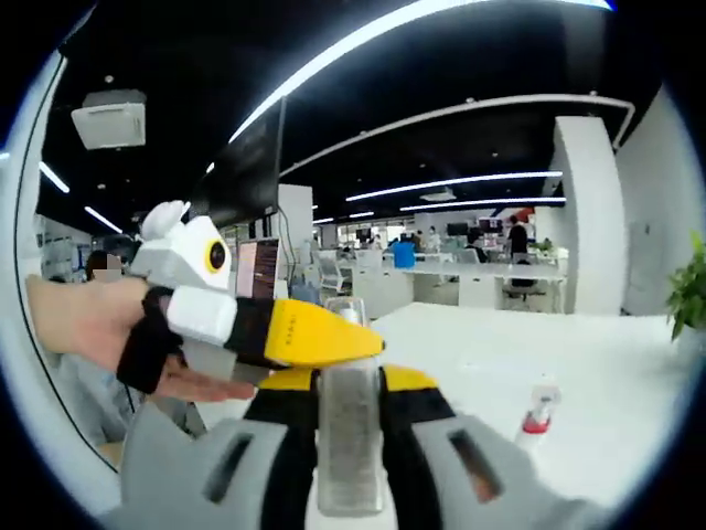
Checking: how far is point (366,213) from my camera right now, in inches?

223.4 in

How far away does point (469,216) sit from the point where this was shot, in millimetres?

5359 mm

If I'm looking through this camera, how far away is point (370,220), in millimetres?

5709 mm

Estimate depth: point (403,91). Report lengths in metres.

1.977 m

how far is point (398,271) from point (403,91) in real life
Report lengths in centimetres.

217.8 cm

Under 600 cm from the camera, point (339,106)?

Yes

